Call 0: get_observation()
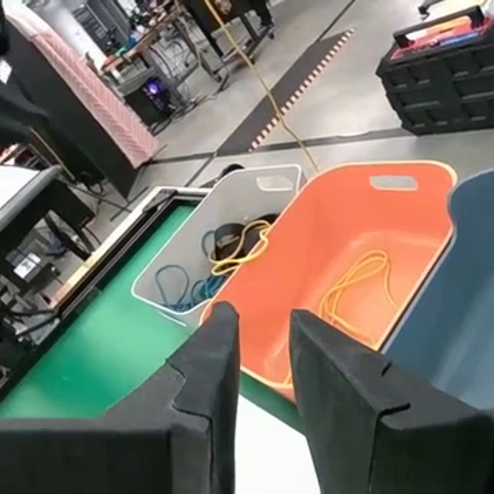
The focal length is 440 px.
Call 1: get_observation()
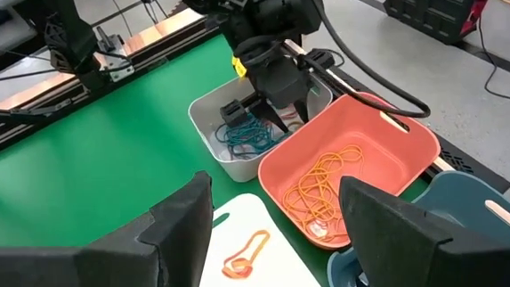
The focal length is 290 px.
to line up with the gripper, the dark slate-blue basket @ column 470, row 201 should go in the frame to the left.
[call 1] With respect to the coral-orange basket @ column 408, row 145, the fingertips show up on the left side of the frame.
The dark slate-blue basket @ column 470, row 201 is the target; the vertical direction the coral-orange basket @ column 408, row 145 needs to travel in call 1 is down.
